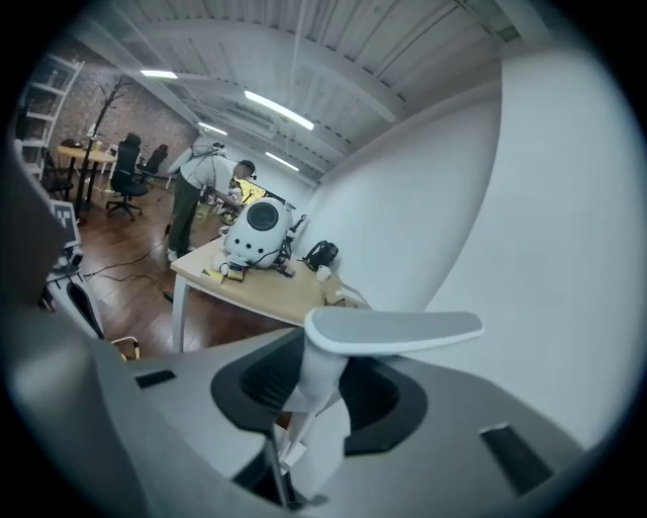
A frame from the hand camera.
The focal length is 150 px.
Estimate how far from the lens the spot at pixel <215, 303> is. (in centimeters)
133.4 centimeters
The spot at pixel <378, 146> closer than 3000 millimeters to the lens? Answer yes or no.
yes
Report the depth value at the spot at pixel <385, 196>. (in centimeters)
121.5 centimeters
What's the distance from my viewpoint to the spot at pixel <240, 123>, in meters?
2.989 meters
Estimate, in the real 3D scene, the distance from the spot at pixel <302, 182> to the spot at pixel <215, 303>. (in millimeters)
4393 millimeters
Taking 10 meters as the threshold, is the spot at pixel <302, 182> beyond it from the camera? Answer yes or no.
no
